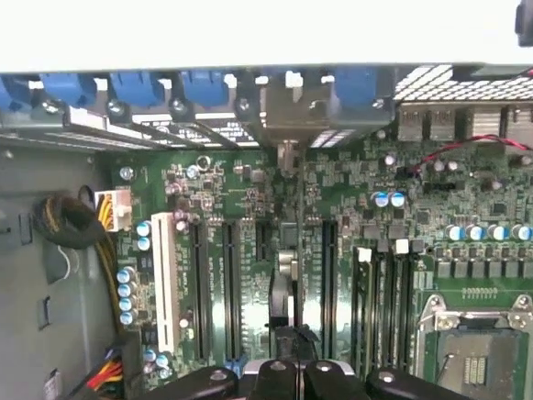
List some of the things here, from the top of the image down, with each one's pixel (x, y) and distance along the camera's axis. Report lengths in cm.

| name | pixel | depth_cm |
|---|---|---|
| blue plastic clip | [353, 86] | 10.0 |
| blue plastic clip | [206, 88] | 9.9 |
| blue plastic clip | [142, 89] | 10.1 |
| blue plastic clip | [74, 90] | 10.2 |
| black cable bundle | [66, 221] | 17.3 |
| white PCI slot | [163, 228] | 21.8 |
| black RAM slot | [329, 228] | 21.9 |
| black RAM slot | [262, 228] | 22.4 |
| black RAM slot | [200, 272] | 23.1 |
| black RAM slot | [366, 274] | 22.5 |
| black RAM slot | [405, 283] | 22.6 |
| black RAM slot | [232, 291] | 23.3 |
| black RAM slot | [388, 313] | 23.0 |
| blue plastic clip | [238, 366] | 23.2 |

